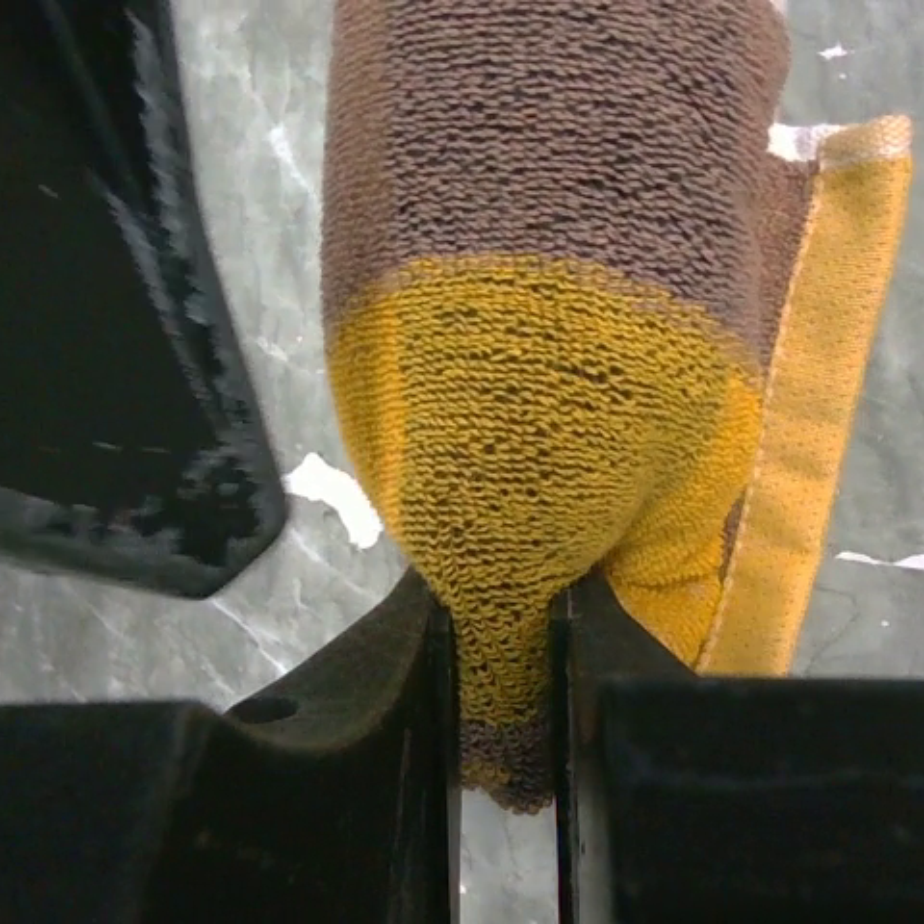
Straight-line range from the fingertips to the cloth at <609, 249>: 6 centimetres.
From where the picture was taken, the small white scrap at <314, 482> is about 20 centimetres away.
